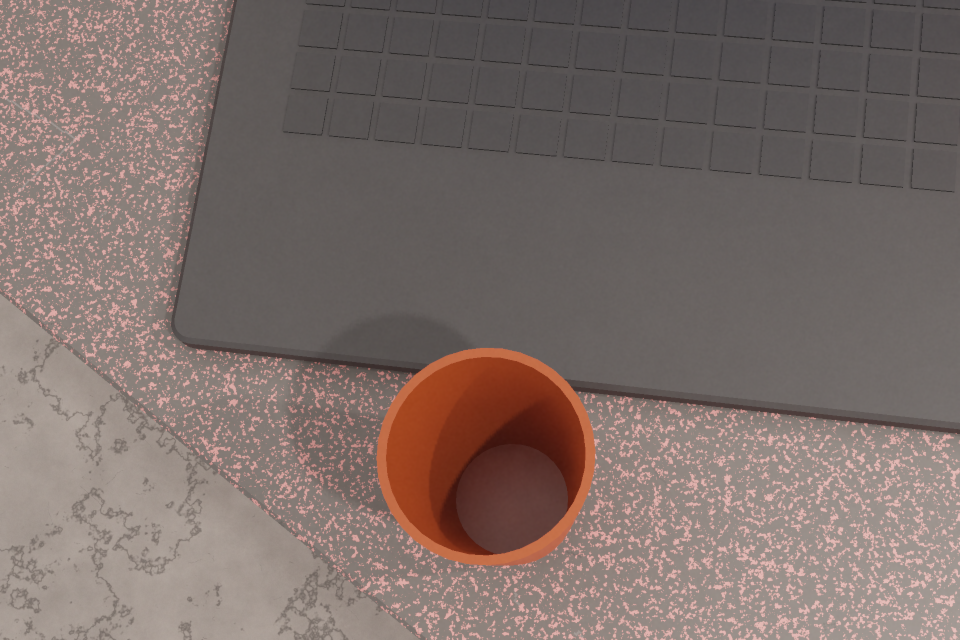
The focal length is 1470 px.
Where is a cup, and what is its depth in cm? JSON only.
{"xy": [486, 457], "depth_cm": 55.9}
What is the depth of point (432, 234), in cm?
57.7
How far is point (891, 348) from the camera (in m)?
0.546
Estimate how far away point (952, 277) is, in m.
0.550
